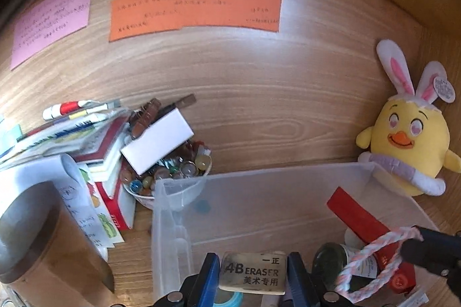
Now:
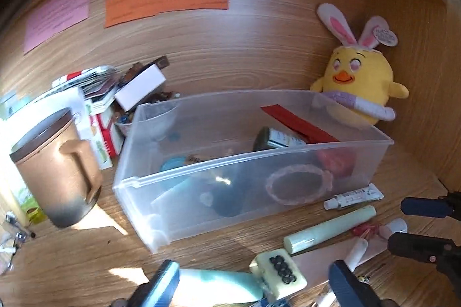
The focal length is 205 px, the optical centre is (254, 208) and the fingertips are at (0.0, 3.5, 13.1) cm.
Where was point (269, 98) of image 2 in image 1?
[329, 177]
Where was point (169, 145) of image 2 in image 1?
[197, 221]
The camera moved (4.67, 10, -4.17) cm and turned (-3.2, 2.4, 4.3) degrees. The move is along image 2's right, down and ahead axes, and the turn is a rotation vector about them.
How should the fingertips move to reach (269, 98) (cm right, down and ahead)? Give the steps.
Same point in image 1: (329, 177)
Lens distortion: too large to triangulate
Depth by eye: about 25.7 cm
Right of the camera: about 2.2 cm
Down from the camera: about -15.3 cm
From the fingertips = (right, down, depth) - fingertips = (2.2, -15.3, 25.7) - (0.0, 3.5, 13.1) = (2.2, -18.8, 12.6) cm
Between the fingers? no
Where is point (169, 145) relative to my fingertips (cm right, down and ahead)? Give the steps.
Same point in image 1: (197, 221)
Lens distortion: too large to triangulate
Depth by eye: about 25.4 cm
Right of the camera: about -11.6 cm
Down from the camera: about -8.6 cm
From the fingertips = (right, down, depth) - fingertips = (-11.6, -8.6, 25.4) - (0.0, 3.5, 13.1) = (-11.6, -12.1, 12.3) cm
Between the fingers? no
